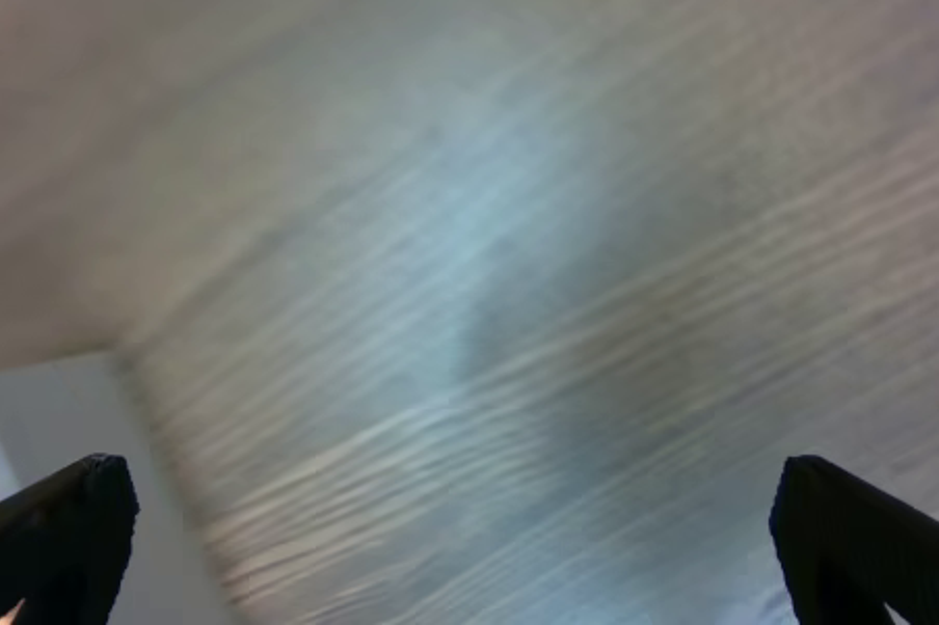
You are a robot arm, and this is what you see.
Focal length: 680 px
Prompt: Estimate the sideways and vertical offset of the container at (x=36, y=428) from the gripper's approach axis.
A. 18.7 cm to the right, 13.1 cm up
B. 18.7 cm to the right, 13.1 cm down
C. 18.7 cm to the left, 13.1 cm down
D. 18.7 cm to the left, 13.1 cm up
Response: C

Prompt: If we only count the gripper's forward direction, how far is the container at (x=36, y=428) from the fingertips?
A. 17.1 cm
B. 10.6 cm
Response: A

